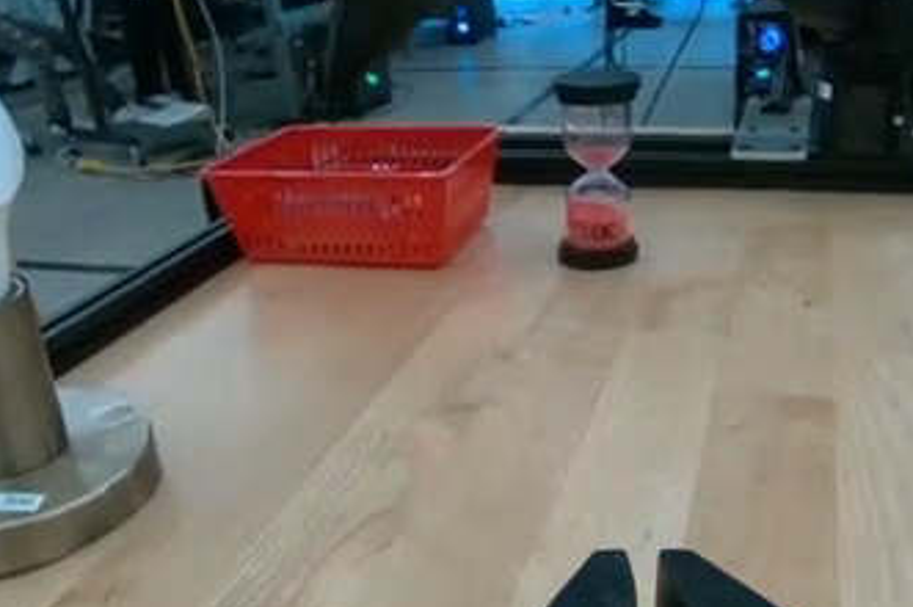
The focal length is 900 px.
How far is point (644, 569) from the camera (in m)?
0.278
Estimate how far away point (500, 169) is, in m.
0.650
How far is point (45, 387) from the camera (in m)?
0.307
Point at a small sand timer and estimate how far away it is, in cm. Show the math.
Location: (597, 92)
Edge pixels: (597, 70), (597, 269)
Apparent size = 269 - 70 = 199 px
True size ~ 10.3 cm
Depth = focal length * true size / apparent size = 900 * 10.3 / 199 = 46.6 cm
